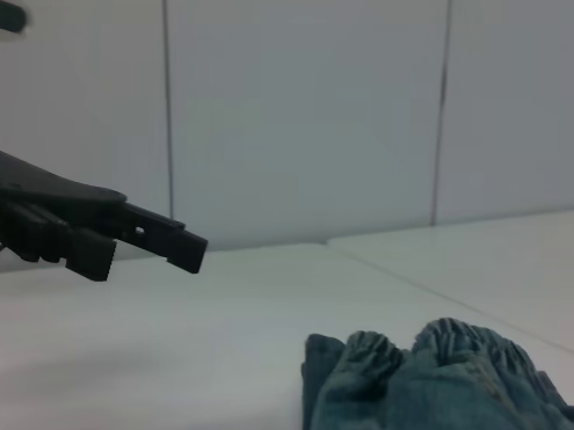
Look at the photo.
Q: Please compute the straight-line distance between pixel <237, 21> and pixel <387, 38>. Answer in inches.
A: 7.7 in.
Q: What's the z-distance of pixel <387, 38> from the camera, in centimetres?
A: 86.5 cm.
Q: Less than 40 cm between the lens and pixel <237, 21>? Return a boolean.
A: False
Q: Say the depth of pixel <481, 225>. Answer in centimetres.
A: 98.2 cm.
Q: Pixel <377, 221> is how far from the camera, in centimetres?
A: 92.4 cm.
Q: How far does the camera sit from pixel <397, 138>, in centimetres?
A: 90.6 cm.
